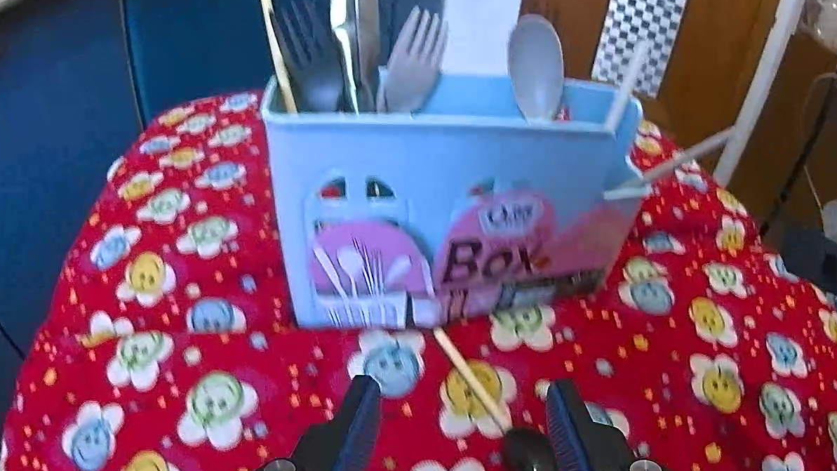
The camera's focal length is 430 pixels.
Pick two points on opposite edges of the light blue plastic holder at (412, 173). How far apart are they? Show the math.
Real size ≈ 12.4 cm
Opposite edges: (453, 74), (458, 315)
Size in pixels = √((458 - 453)² + (315 - 74)²) = 241 px
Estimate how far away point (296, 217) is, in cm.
16.8
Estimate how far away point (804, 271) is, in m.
0.130
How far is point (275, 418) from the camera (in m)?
0.171
